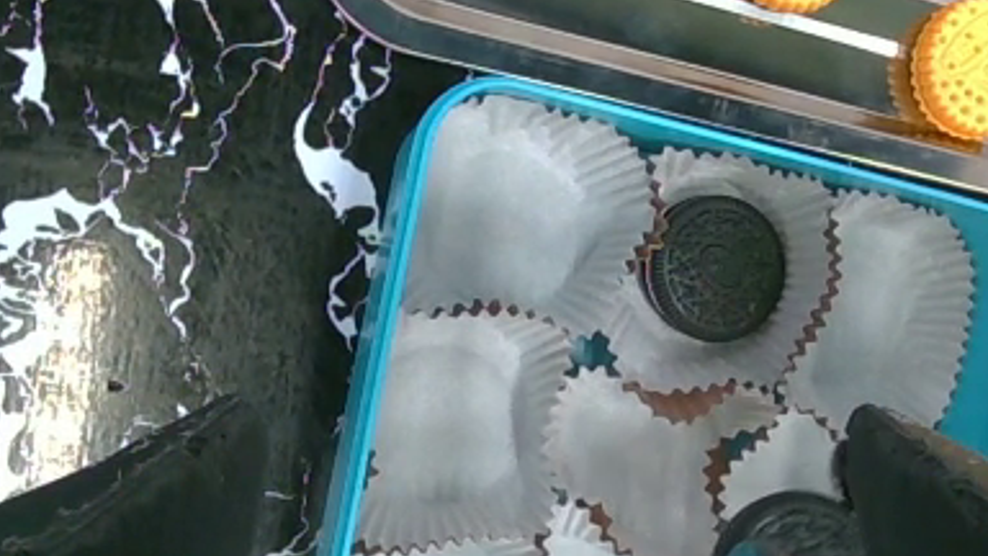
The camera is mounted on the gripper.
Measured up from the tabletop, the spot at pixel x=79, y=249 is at 0 millimeters.
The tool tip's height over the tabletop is 162 millimeters.
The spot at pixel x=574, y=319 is 25 millimeters above the tabletop.
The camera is 306 millimeters above the tabletop.
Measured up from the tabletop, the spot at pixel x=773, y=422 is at 28 millimeters.
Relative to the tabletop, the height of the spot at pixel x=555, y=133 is 16 millimeters.
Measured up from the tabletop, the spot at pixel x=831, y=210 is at 28 millimeters.
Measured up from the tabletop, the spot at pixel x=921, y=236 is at 21 millimeters.
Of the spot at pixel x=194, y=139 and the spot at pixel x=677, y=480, the spot at pixel x=194, y=139 is lower.
